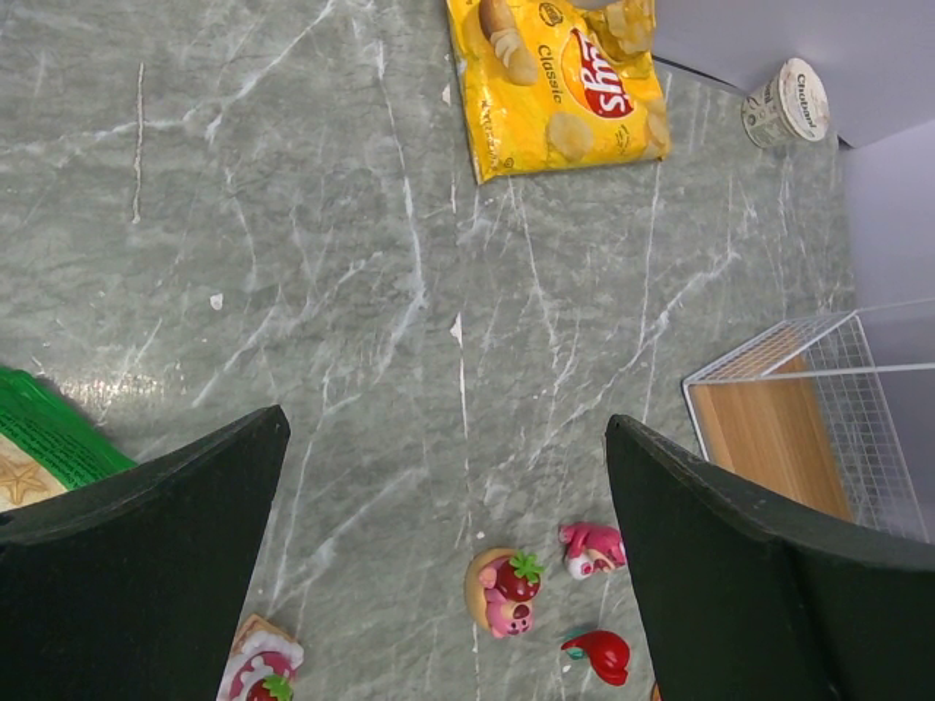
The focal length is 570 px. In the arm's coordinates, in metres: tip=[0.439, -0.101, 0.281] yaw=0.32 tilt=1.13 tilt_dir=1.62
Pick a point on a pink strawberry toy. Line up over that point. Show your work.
Pink strawberry toy: at (510, 589)
Where the gripper would land: (260, 439)
Error right in the image: about 0.169 m
Error up in the image: about -0.102 m
Image right, in the arm's axes = (cos(yaw), sin(yaw)) = (cos(0.32), sin(0.32)) = (0.949, 0.315)
Image up, in the arm's axes = (-sin(yaw), cos(yaw)) = (-0.315, 0.949)
Move = error right * image right + error up * image up = 0.169 * (0.949, 0.315) + (-0.102) * (-0.315, 0.949) = (0.193, -0.044) m
Target = tip + move = (0.439, -0.101) + (0.193, -0.044) = (0.632, -0.145) m
Distance to move = sqrt(0.193^2 + (-0.044)^2) = 0.198 m
Lined up already (within 0.02 m)? 0.198 >= 0.02, so no
